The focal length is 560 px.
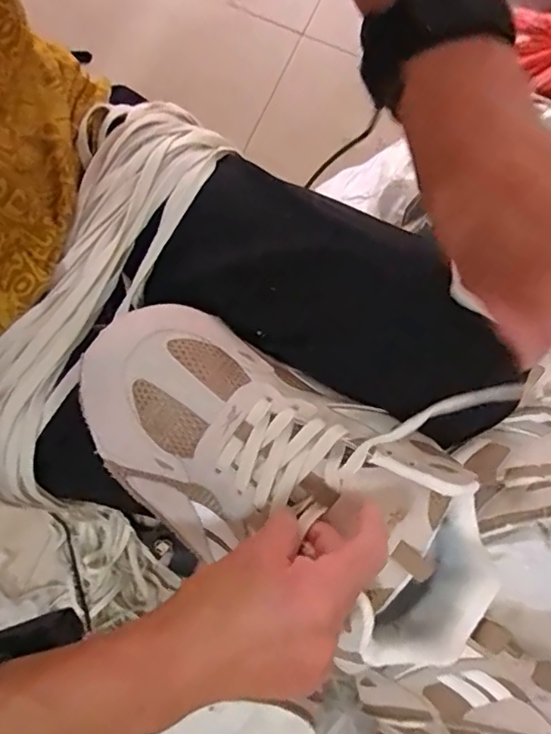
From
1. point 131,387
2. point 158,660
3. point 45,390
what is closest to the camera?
point 158,660

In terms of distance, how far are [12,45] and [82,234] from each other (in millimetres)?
107

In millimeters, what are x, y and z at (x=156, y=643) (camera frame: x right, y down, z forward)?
(-50, 116, 234)

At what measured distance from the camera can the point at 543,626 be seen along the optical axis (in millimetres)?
623

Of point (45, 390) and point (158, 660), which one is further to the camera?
point (45, 390)

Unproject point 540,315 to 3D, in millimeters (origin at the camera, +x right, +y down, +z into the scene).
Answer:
(104, -20, 221)

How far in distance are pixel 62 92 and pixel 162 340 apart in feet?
0.628

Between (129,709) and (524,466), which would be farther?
(524,466)

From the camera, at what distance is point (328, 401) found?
0.335m

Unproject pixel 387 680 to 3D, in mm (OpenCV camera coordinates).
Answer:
(109, 303, 541)

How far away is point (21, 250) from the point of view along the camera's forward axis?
33.7 cm

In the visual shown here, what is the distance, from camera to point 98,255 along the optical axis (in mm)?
357

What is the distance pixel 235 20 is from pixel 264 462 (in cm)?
72.5

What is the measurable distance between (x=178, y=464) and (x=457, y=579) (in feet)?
0.603

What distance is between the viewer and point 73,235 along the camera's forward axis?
1.180 feet

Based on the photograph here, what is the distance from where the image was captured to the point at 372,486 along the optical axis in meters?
0.313

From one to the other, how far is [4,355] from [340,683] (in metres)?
0.525

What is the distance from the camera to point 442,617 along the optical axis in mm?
335

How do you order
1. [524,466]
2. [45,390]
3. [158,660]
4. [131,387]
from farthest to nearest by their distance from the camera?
[524,466] → [45,390] → [131,387] → [158,660]

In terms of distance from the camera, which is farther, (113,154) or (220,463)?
(113,154)

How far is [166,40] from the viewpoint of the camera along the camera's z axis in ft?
2.643

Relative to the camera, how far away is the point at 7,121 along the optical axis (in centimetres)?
31.9

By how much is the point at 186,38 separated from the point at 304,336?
0.648 meters
